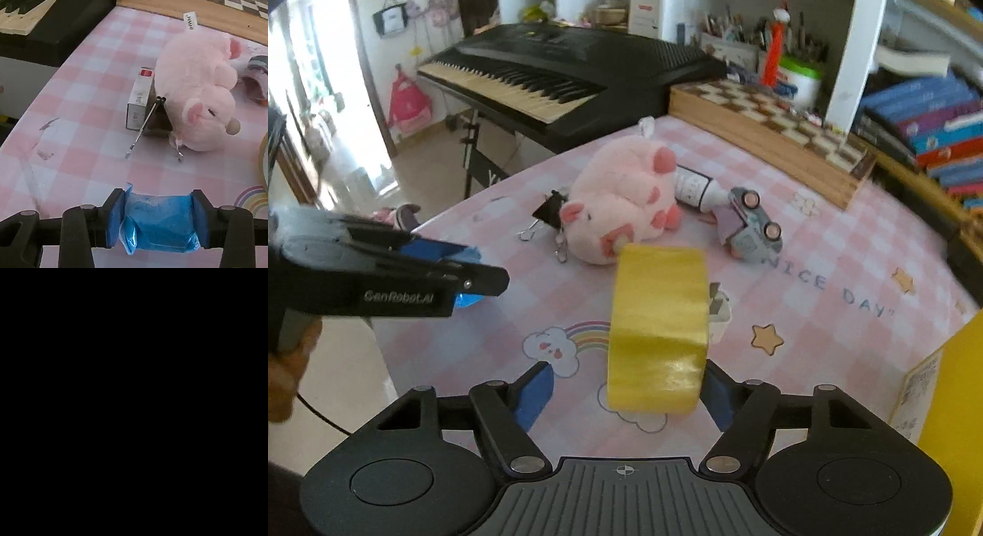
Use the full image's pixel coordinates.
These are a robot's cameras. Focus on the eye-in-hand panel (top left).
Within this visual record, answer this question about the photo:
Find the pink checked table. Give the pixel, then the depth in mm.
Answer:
[79,92], 266 mm

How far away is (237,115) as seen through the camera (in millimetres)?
270

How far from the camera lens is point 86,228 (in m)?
0.086

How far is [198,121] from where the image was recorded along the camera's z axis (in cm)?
19.9

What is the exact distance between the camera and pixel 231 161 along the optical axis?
0.747 ft

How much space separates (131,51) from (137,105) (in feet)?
0.438

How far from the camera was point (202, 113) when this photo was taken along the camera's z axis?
0.199 m

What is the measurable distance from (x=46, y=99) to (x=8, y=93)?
81.6 centimetres

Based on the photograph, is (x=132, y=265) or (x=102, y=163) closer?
(x=132, y=265)

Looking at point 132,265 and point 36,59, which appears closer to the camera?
point 132,265

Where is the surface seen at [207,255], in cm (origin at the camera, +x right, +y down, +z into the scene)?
(4.9, 8.3, 16.9)

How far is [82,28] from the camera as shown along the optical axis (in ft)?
1.141

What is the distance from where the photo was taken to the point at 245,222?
84mm

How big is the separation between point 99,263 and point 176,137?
11.0cm

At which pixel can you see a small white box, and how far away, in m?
(138, 104), 0.219 m

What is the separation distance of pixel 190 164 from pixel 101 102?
4.07 inches

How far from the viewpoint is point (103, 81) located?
281 millimetres

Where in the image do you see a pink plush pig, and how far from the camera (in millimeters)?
(198, 92), 203 millimeters

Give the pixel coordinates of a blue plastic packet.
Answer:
(161,225)

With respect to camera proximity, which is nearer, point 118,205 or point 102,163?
point 118,205

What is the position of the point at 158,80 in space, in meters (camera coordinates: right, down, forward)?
(0.020, -0.044, 0.222)
